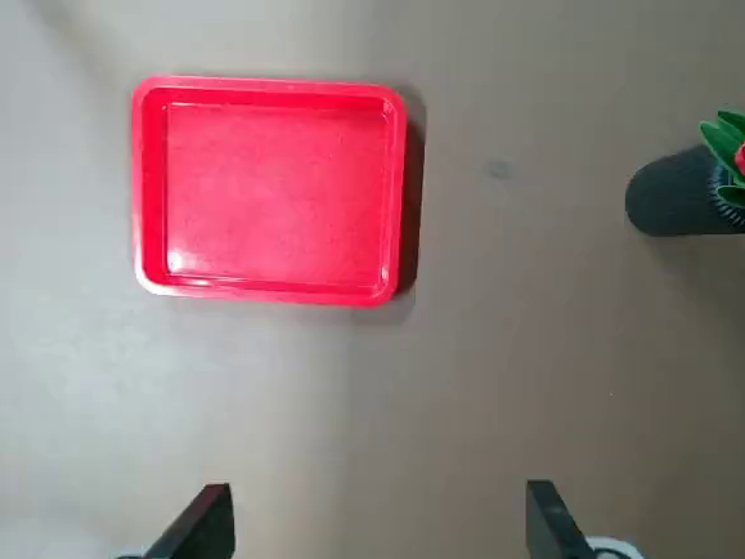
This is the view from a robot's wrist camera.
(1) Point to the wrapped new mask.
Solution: no wrapped new mask visible
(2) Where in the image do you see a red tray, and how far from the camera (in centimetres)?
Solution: (268, 191), 63 centimeters
